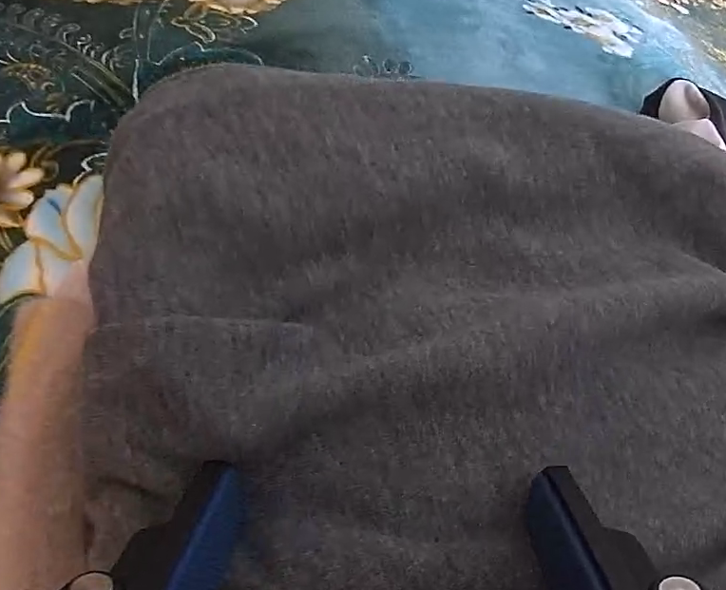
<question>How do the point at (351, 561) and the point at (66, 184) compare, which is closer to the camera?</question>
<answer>The point at (351, 561) is nearer.</answer>
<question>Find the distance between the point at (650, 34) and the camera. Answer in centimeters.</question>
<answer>74.8 centimetres.</answer>
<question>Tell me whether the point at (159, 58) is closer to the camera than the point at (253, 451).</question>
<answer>No</answer>
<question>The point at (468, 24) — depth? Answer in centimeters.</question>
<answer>The point at (468, 24) sits about 59.8 centimetres away.</answer>
